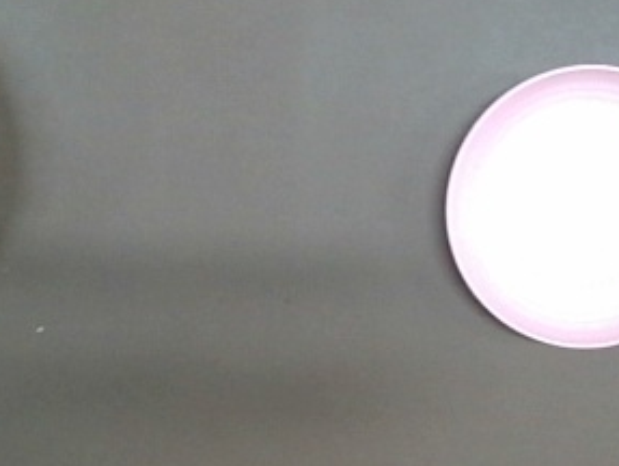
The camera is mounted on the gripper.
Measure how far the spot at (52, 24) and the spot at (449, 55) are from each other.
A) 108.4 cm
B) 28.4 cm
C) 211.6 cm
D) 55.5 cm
B
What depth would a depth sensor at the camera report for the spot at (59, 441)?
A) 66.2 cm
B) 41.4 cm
A
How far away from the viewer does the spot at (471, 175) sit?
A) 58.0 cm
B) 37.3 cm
A
